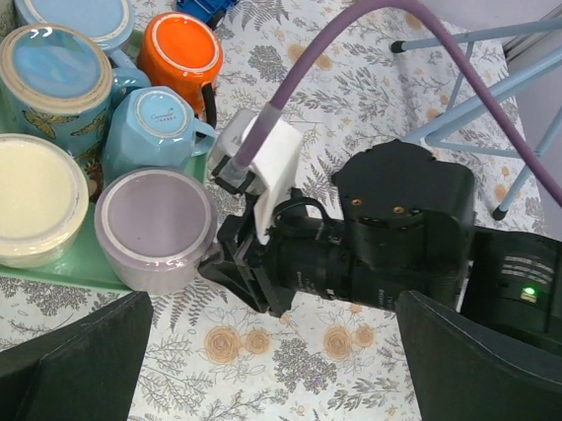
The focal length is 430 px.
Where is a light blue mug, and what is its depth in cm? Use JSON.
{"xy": [157, 137], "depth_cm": 35.6}
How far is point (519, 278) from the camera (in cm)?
23.9
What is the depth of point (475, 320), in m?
0.241
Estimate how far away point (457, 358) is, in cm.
9.9
